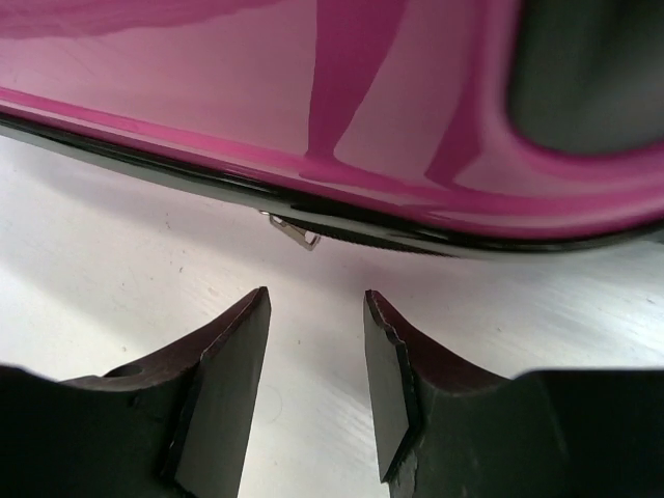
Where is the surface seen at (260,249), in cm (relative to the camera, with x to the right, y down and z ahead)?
(-4.3, -0.3, 24.4)

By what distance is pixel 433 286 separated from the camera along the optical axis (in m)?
0.208

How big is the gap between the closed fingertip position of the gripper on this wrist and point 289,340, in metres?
0.086

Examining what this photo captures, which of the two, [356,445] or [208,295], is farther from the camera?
[208,295]

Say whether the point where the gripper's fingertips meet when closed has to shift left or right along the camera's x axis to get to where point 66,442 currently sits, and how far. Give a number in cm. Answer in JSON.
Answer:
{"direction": "left", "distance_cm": 2.1}

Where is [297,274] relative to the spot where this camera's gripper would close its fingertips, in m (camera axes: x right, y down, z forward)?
(-0.014, -0.006, 0.084)

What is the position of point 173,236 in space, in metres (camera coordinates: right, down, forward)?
(-0.104, -0.013, 0.266)

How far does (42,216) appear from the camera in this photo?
0.309 metres

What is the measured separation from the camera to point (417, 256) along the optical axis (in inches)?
8.43

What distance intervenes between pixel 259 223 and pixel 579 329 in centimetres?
17.7

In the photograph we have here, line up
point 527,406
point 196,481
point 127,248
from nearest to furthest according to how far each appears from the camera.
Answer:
point 527,406 → point 196,481 → point 127,248

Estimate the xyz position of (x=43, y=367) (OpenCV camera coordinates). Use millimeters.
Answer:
(-202, 79, 281)

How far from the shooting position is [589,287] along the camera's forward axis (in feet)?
0.611

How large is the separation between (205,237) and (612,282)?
223 millimetres

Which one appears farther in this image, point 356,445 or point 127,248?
point 127,248

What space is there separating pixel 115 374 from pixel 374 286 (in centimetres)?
15.4

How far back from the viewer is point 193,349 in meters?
0.091

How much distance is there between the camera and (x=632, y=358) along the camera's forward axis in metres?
0.176

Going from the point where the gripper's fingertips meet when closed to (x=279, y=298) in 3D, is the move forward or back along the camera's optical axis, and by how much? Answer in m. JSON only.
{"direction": "forward", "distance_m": 0.085}

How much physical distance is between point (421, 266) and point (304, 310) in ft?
0.226

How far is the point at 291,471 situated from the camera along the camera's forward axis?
214 mm

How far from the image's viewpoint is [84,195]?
29.9 cm

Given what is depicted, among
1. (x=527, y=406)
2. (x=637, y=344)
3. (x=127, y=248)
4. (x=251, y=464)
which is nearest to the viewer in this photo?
(x=527, y=406)

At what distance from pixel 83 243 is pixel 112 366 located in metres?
0.093

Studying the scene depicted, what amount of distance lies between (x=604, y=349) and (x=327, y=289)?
13.5 centimetres

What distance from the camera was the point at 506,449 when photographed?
42mm

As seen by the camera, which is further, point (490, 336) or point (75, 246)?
point (75, 246)
